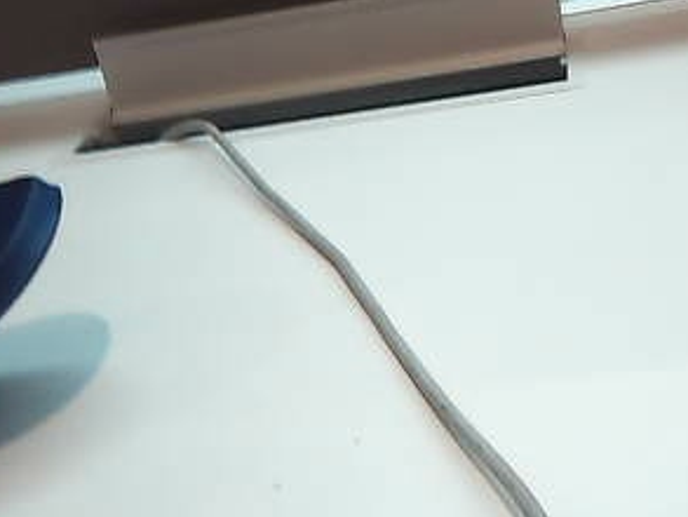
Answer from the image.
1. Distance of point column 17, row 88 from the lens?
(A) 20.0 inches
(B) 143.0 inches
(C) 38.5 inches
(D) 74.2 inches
C
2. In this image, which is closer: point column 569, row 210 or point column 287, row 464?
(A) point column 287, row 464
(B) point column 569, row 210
A
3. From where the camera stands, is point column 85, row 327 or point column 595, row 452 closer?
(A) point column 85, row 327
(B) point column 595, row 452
B
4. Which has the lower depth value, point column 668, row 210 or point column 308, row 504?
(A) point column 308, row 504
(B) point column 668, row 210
A
